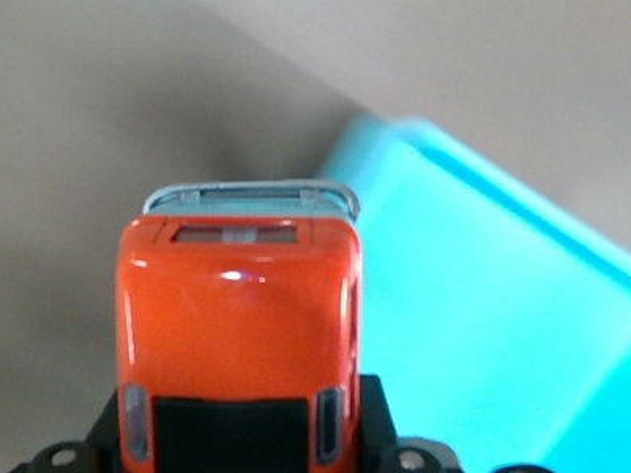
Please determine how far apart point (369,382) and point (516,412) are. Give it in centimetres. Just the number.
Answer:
27.9
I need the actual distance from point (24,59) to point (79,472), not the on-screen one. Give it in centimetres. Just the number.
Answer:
24.8
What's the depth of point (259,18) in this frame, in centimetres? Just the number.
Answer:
30.1
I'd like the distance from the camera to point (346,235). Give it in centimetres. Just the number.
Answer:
11.7
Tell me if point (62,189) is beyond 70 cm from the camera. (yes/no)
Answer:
no
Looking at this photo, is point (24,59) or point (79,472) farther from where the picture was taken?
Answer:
point (24,59)
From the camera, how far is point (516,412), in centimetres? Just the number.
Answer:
39.6
